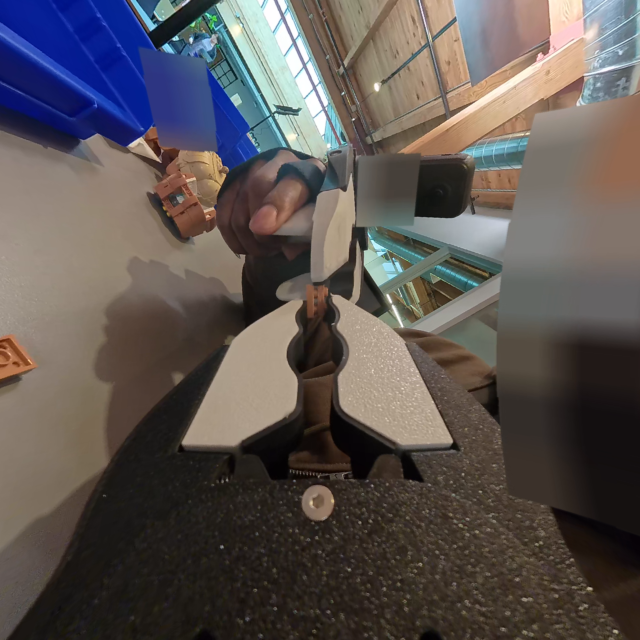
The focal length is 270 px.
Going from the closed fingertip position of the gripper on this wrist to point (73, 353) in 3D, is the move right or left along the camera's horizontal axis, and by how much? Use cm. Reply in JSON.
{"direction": "left", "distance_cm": 12.4}

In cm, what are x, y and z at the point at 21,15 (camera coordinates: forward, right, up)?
(22.3, -24.8, 25.3)

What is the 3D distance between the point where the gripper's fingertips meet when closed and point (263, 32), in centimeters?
721.6

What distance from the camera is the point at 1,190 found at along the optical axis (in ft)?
0.49

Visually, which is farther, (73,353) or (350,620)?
(73,353)

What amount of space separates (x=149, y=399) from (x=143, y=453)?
120mm

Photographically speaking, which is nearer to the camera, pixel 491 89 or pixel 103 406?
pixel 103 406

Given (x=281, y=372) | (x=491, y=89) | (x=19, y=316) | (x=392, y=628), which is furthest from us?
(x=491, y=89)

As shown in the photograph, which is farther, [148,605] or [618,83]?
[618,83]

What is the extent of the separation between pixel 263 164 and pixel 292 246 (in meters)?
0.06

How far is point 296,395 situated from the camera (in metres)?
0.07

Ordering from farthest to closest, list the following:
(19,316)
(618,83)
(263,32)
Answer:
(263,32)
(618,83)
(19,316)

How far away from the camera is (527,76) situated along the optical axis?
1.54 m

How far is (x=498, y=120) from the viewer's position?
5.321 ft

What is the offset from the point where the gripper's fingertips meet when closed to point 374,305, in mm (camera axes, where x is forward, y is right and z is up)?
(787, 191, 41)

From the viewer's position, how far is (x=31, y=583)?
0.09 meters

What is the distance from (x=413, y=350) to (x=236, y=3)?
7.45m

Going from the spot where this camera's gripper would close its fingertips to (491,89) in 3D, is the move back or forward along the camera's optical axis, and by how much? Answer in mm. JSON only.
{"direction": "forward", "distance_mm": 2304}

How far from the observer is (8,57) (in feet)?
0.47

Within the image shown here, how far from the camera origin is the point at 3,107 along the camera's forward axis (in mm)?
183

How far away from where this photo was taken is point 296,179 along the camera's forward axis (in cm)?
16.6

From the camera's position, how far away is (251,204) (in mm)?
198

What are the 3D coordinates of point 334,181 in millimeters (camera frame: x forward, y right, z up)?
(154, 8, 79)

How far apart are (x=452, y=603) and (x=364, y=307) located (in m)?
0.91

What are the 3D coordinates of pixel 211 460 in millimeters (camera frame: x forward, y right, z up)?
(61, -25, -32)

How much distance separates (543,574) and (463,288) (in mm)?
4170

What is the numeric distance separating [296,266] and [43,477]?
0.626 ft
